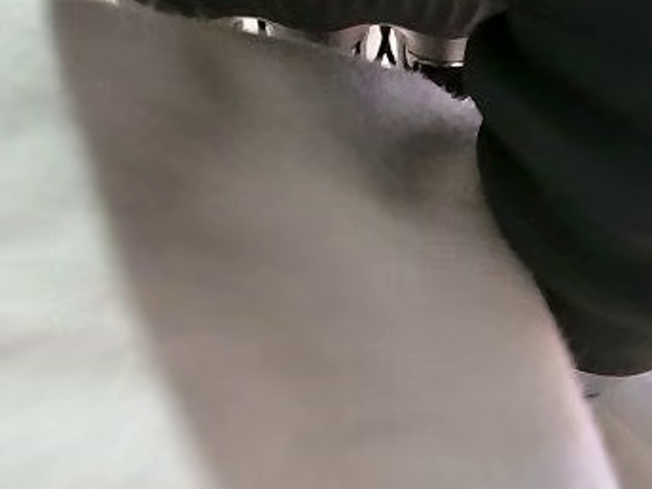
* **camera depth of point 165,433:** 8.6 cm
* **closer to camera (point 120,253 vs point 615,163):** point 615,163
* **point 571,122 vs point 381,457 farther:** point 381,457
* **estimated depth of point 137,311:** 9.5 cm
* **point 615,177 distance from lens:** 6.7 cm
